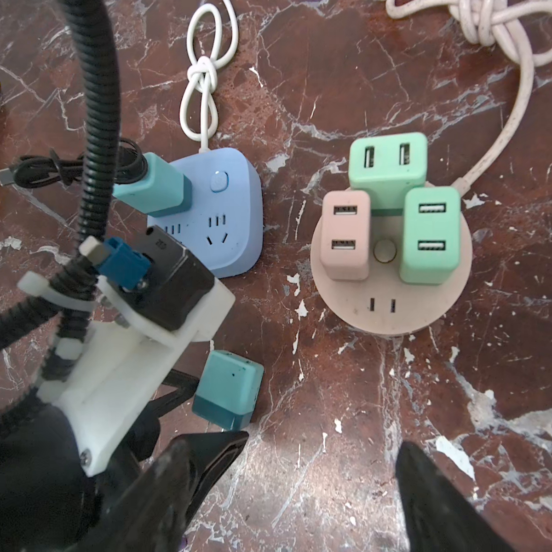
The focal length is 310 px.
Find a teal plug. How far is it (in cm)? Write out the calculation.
Position in the image: (433, 217)
Edges: (403, 235), (459, 236)
Apparent span = sqrt((459 - 403)^2 + (236 - 235)^2) = 56 px
Actual span: about 2.6 cm
Depth = focal length * actual span / apparent span = 310 * 2.6 / 56 = 14.4 cm
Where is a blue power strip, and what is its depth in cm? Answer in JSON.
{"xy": [218, 228], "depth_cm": 24.6}
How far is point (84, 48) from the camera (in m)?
0.08
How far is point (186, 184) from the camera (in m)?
0.25
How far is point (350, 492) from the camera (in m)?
0.21
